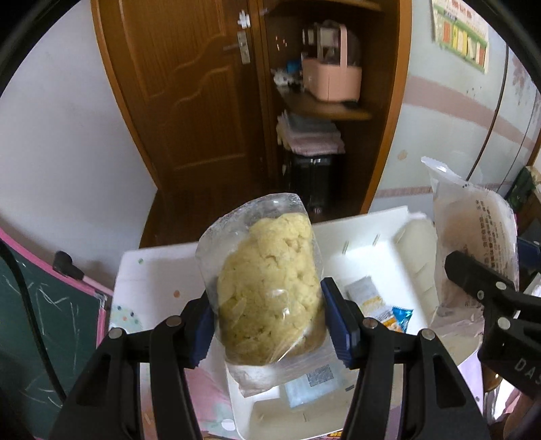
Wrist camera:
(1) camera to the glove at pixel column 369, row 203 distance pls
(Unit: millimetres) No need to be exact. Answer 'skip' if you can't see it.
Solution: skip
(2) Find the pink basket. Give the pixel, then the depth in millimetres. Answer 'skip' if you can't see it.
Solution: column 331, row 78, 561 millimeters
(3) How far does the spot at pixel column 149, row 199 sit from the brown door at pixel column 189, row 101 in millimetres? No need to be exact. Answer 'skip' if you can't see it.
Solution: 730 millimeters.
